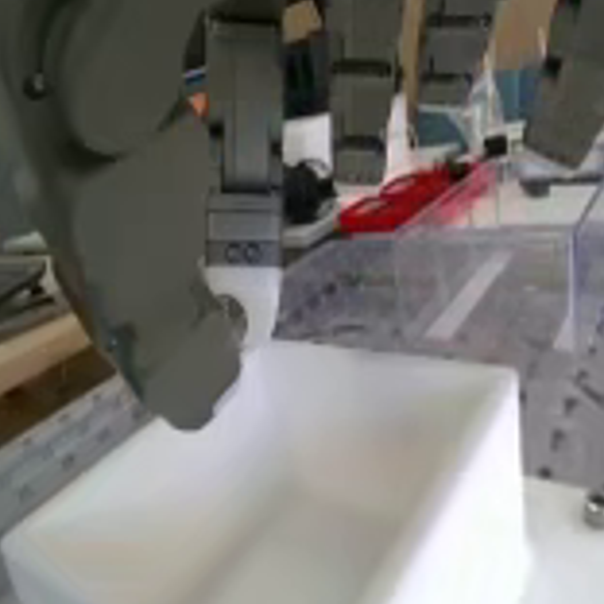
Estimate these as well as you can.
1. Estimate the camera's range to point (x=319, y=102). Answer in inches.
Looks like 49.2 in.
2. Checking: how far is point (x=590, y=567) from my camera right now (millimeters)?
Depth: 157 mm.
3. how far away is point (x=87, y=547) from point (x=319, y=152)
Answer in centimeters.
My estimate is 109.7 cm.
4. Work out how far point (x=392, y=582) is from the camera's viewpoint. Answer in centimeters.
Looks like 10.9 cm.
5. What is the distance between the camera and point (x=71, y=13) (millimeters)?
Point (x=71, y=13) sits about 63 mm away.
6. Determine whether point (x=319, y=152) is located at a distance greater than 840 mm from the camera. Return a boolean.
True
